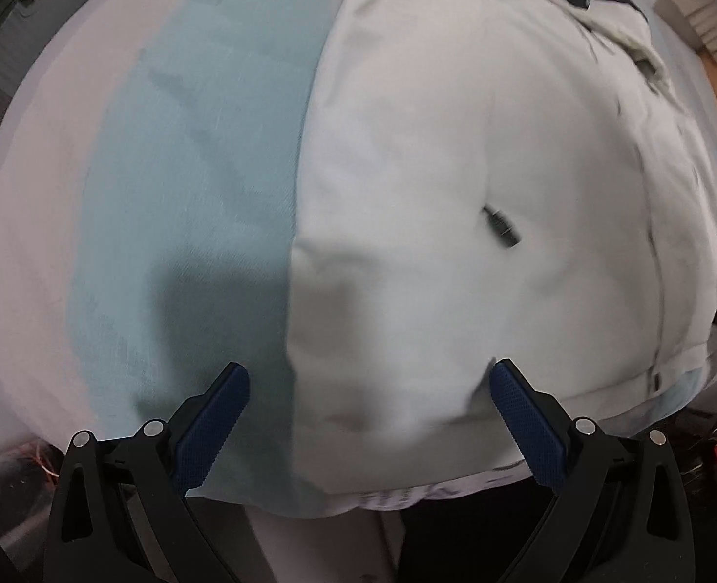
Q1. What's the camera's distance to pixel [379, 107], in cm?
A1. 11.9 cm

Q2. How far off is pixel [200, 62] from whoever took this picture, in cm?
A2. 12.2 cm

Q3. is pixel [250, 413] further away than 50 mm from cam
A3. yes

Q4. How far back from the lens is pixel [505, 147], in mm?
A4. 127 mm

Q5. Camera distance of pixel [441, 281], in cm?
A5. 11.2 cm

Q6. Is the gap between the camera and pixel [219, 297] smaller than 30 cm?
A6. yes

